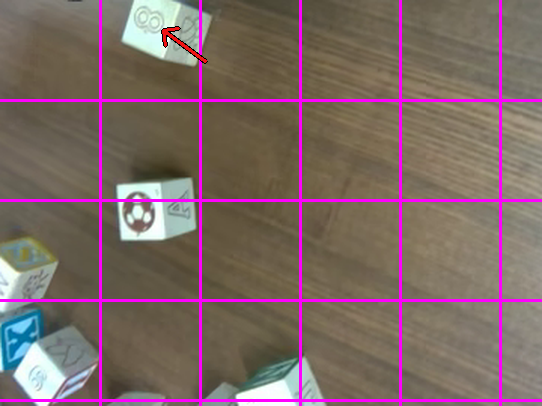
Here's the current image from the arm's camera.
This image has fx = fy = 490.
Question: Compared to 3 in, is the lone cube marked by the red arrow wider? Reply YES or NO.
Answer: NO

